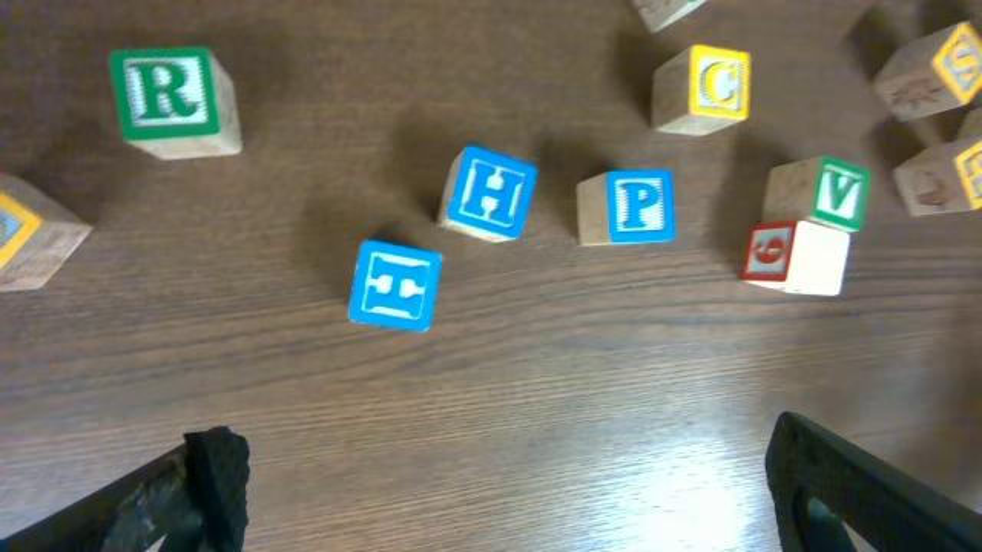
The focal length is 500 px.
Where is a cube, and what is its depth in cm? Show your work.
Position in the image: (625, 198)
Edge pixels: (579, 209), (674, 205)
Size in the image = sqrt((674 - 579)^2 + (209 - 205)^2) = 95 px
Actual size: about 4.1 cm
Depth = focal length * actual size / size in the image = 500 * 4.1 / 95 = 21.6 cm
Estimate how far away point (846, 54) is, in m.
0.271
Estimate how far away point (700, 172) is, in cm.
25.1
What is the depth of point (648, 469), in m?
0.247
